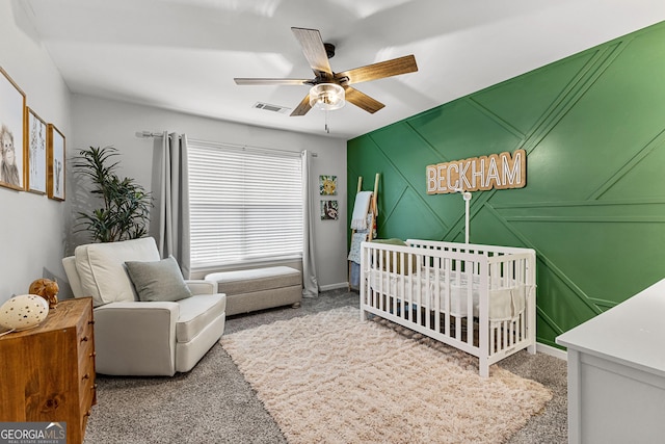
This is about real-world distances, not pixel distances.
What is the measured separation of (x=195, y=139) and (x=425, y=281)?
2.98 m

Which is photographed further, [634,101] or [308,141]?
[308,141]

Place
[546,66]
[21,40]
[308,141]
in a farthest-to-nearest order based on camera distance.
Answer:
[308,141] → [546,66] → [21,40]

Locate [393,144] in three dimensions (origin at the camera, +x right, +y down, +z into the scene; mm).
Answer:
(788, -1010, 3953)

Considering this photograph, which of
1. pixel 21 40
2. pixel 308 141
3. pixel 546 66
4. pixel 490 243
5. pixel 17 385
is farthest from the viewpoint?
pixel 308 141

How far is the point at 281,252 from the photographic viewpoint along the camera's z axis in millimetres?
4242

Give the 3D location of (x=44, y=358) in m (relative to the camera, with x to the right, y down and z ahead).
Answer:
(-1.19, 0.56, 1.26)

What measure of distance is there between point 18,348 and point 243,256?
9.00ft

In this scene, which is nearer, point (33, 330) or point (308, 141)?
point (33, 330)

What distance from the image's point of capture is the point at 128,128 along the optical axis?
3.23 meters

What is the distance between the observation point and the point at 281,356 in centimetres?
242

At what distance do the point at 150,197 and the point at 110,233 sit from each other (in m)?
0.61

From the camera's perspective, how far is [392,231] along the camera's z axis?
4.05 meters

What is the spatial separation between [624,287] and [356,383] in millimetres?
1931

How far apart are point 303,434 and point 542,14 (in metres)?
2.71

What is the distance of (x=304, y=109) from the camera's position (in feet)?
8.02

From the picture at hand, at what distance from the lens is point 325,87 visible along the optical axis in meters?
2.00

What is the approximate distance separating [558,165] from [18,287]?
12.0ft

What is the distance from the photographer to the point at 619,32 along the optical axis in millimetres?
2012

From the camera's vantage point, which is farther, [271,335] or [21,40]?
[271,335]

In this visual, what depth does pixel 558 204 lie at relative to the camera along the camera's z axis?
238 centimetres

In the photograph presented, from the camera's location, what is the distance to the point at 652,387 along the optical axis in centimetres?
70

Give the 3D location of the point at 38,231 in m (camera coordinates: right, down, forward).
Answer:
(-1.98, 0.06, 2.06)
